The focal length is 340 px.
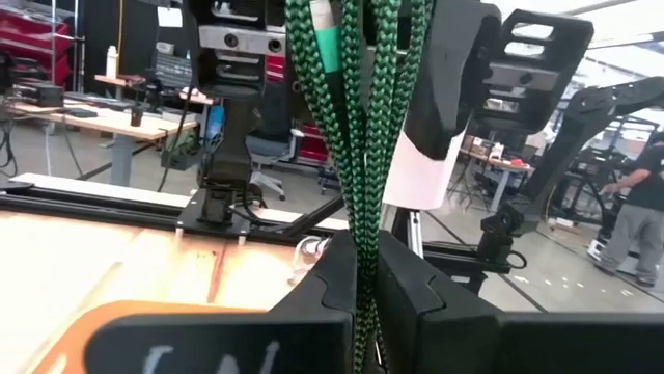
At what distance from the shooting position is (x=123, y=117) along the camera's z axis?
1.79m

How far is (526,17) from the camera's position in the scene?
0.15 metres

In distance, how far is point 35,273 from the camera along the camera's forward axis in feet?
1.36

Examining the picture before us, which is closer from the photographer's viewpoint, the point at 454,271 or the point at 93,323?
the point at 93,323

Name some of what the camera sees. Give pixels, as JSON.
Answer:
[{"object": "green braided USB cable", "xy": [358, 125]}]

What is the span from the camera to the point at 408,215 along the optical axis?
2.209 feet

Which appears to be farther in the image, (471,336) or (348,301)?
(348,301)

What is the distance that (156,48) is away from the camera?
3.90 meters

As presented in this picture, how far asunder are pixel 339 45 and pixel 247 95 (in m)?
0.11

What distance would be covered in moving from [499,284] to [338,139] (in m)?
3.09

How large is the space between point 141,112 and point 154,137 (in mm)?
234

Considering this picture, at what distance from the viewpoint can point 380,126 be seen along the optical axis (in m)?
0.09

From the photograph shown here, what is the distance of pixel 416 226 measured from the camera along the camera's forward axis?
66.5cm

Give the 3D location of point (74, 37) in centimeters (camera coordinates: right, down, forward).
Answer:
(-285.3, -166.3, 363.4)

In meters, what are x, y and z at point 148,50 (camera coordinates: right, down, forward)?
(-2.173, -1.630, 3.886)

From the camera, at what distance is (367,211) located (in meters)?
0.09

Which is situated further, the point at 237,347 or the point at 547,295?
the point at 547,295

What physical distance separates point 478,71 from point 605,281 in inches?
170.84
